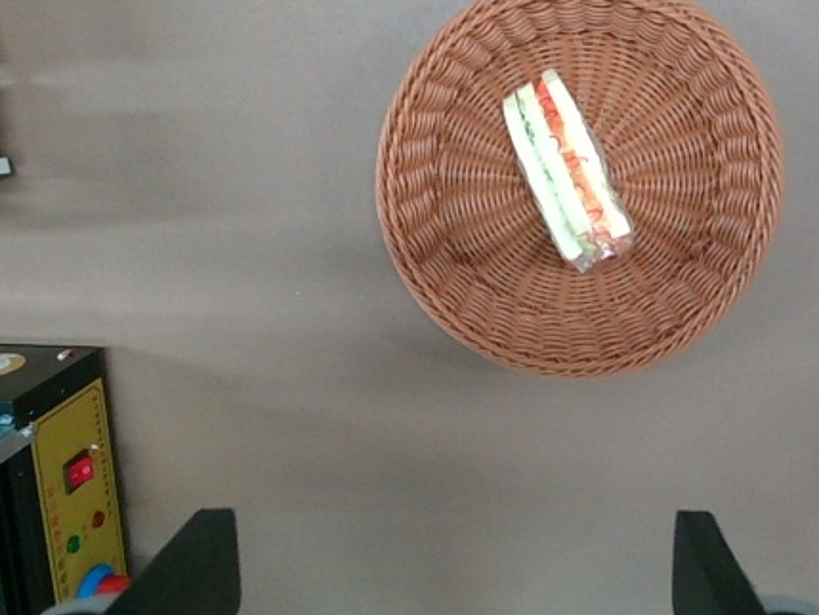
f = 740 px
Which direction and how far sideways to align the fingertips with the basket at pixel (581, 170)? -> Right: 5.7 centimetres.
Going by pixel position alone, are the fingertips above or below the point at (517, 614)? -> Above.
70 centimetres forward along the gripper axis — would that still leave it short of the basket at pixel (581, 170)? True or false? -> False.
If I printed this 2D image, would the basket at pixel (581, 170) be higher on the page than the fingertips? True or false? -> True.
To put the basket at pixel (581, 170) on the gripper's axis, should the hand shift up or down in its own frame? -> Up.
